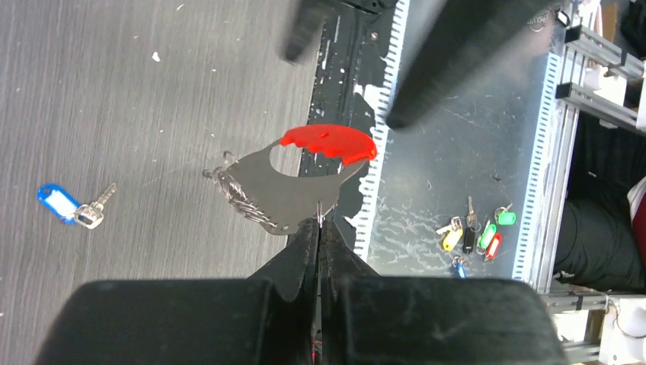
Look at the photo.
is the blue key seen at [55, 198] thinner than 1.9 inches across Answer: yes
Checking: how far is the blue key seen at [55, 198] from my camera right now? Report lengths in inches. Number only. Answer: 13.1
